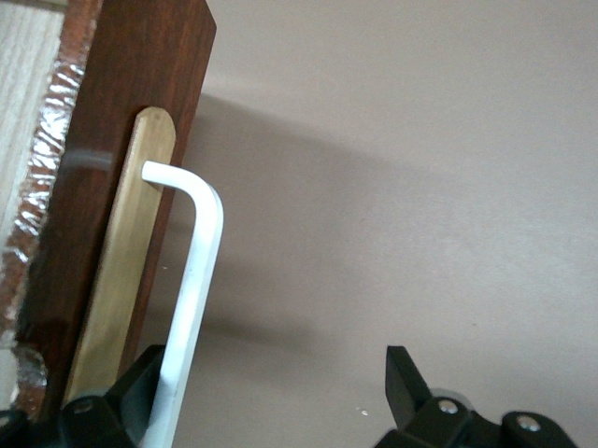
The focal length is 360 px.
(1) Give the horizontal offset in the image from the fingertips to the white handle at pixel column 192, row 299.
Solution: Left 27 mm.
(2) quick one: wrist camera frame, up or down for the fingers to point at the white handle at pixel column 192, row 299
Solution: Up.
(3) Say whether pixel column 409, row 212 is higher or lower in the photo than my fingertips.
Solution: Higher.
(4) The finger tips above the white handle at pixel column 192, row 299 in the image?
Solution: No.
